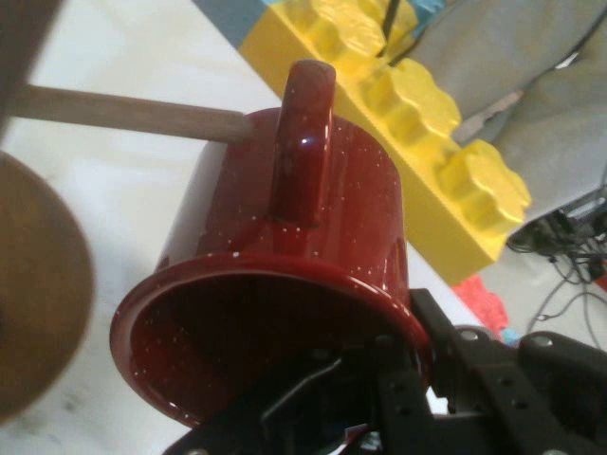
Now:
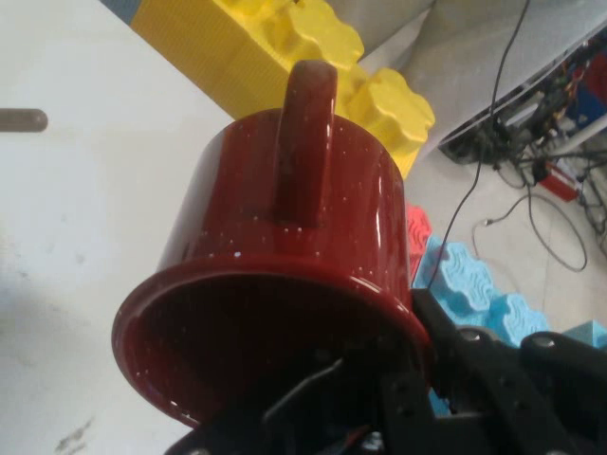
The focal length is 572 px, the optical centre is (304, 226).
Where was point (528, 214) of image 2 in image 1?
[584, 314]
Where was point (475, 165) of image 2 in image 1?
[531, 255]
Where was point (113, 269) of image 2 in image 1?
hidden
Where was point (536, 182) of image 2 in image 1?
[592, 280]
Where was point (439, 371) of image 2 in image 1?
on the gripper
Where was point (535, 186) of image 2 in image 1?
[590, 283]
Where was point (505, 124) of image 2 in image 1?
[567, 216]
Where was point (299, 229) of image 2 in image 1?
moved
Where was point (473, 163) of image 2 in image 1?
[530, 253]
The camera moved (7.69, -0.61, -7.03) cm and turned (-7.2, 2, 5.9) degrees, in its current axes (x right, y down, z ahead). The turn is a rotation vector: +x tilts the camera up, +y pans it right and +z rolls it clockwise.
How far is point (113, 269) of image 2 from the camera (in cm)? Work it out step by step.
Same point in image 1: hidden, so can't triangulate
Depth by eye: about 38.9 cm
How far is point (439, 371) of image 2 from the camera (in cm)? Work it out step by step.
Same point in image 1: it moves with the camera, so can't triangulate
Depth by eye: about 14.5 cm
